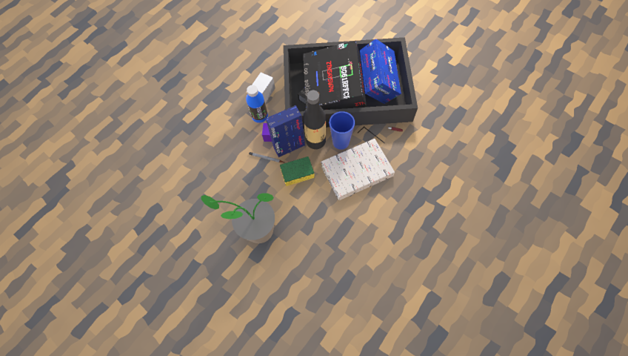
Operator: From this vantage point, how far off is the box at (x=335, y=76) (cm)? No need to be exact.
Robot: 118
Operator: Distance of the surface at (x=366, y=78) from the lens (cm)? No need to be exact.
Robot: 120
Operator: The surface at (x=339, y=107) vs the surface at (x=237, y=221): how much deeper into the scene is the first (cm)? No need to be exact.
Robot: 17
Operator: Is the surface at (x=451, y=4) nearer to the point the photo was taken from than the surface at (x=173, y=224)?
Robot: no
